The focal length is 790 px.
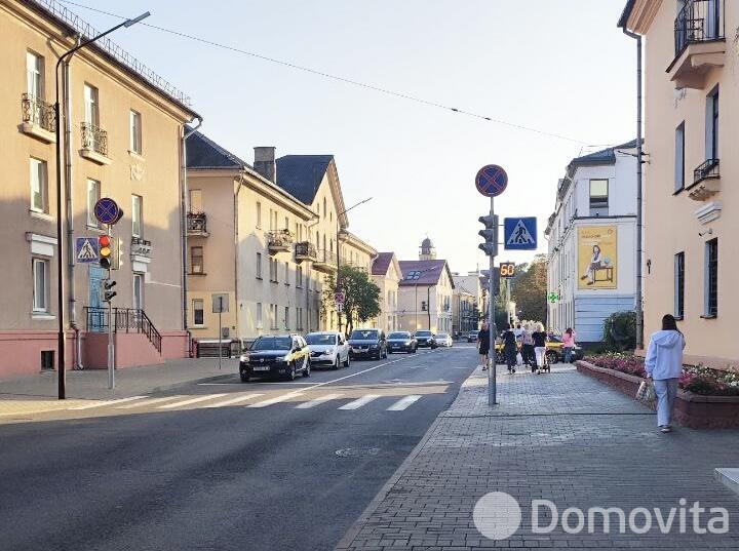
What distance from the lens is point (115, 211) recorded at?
18.6m

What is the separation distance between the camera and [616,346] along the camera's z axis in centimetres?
3653

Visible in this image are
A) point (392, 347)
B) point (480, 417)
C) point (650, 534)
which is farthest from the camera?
point (392, 347)

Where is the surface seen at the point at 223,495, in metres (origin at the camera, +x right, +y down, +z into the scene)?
(-1.42, 2.13, 7.62)

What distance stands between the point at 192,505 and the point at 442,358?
34400 mm

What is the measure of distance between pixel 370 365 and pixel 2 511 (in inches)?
1070

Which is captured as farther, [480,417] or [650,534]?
[480,417]

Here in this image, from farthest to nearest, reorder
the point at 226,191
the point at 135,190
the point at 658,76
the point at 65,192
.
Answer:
1. the point at 226,191
2. the point at 135,190
3. the point at 65,192
4. the point at 658,76

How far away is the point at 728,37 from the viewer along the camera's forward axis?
1527 centimetres

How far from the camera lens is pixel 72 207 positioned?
2550cm

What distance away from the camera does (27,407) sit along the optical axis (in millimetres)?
15422

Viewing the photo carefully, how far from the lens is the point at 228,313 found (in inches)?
1614

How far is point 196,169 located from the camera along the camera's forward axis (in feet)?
134

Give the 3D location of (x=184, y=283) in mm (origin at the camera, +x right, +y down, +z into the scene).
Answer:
(-8274, 367, 35094)

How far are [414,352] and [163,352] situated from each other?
80.3 ft

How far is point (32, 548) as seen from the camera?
572 centimetres

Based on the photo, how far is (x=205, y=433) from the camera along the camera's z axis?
39.3 feet

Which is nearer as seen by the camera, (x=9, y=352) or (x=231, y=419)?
(x=231, y=419)

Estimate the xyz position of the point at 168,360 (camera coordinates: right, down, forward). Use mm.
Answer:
(-8363, 3551, 32750)

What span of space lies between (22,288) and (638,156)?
18356 millimetres

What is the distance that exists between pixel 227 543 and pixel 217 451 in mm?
4417

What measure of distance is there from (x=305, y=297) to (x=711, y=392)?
151ft

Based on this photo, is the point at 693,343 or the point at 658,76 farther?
the point at 658,76
